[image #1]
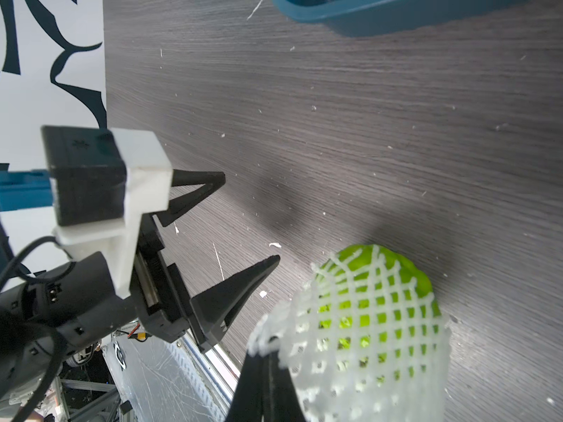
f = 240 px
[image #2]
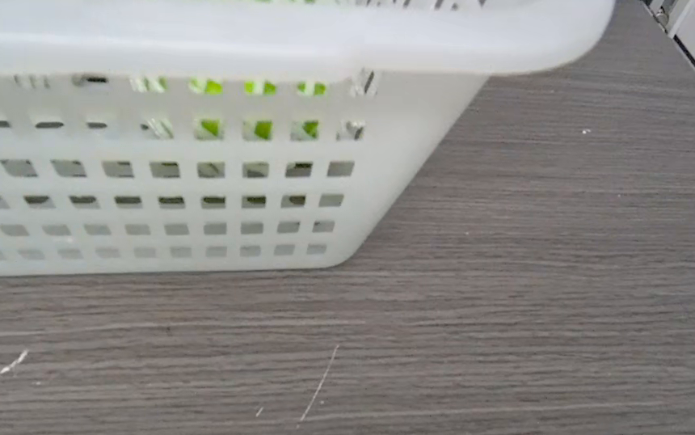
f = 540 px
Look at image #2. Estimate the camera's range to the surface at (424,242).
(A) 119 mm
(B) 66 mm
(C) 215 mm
(C) 215 mm

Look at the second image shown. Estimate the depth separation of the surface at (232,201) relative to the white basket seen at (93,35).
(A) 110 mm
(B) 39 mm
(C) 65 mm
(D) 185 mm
(C) 65 mm

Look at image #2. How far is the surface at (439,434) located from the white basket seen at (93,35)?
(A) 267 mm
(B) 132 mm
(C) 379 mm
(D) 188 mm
(B) 132 mm

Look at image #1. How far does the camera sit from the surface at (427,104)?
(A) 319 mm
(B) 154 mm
(B) 154 mm

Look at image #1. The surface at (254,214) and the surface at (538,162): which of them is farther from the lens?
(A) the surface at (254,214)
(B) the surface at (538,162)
(A) the surface at (254,214)

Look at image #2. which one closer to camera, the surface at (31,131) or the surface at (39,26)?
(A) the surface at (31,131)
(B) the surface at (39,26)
(B) the surface at (39,26)

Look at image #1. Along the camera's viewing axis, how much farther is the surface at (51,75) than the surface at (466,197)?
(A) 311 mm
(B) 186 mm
(A) 311 mm

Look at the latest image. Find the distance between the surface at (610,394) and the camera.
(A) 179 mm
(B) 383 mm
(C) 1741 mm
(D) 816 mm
(A) 179 mm

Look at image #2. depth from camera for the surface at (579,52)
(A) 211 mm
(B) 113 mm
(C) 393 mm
(B) 113 mm

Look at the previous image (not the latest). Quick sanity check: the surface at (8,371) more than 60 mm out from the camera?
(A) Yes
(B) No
(A) Yes

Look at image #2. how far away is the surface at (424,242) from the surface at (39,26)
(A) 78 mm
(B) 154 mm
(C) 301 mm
(B) 154 mm

